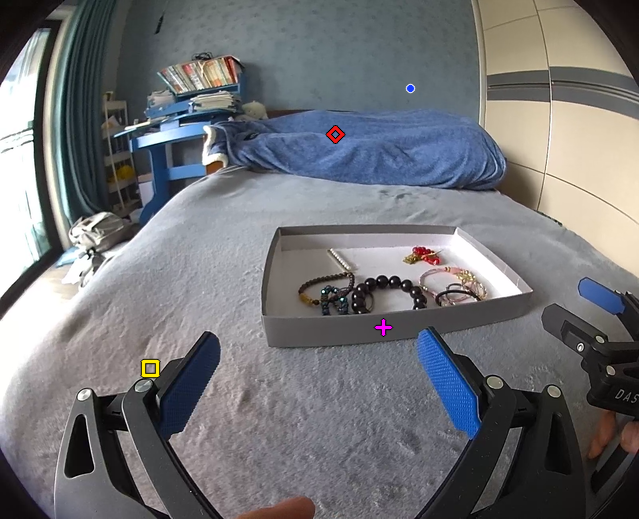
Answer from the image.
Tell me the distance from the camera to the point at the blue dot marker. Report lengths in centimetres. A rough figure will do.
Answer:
140 centimeters.
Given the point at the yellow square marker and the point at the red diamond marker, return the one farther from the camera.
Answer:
Probably the point at the red diamond marker.
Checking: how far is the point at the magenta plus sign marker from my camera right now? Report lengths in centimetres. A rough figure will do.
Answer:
Roughly 19 centimeters from the viewpoint.
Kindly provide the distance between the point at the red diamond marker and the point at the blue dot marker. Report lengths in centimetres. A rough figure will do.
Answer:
I'd say 98 centimeters.
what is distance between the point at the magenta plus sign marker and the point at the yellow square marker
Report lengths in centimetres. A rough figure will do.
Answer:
20 centimeters
